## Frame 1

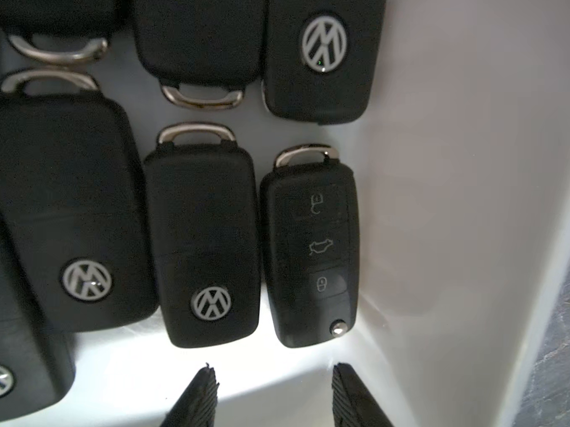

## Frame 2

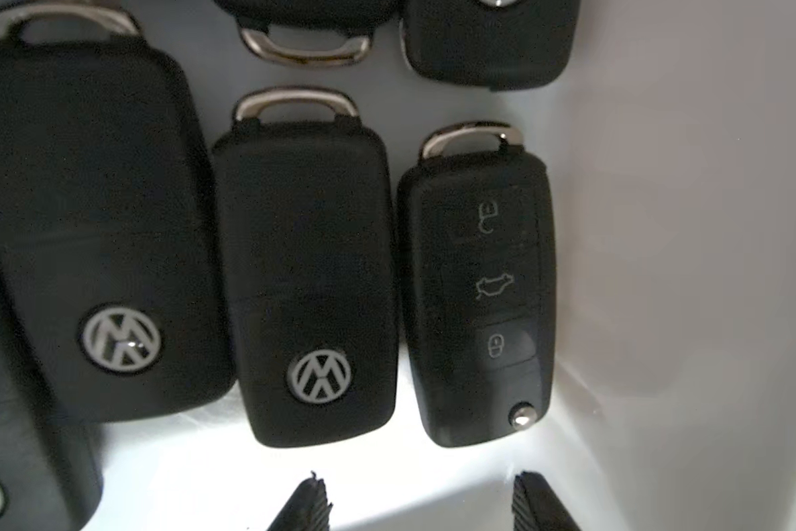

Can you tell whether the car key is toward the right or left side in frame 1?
Left.

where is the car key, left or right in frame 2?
Left.

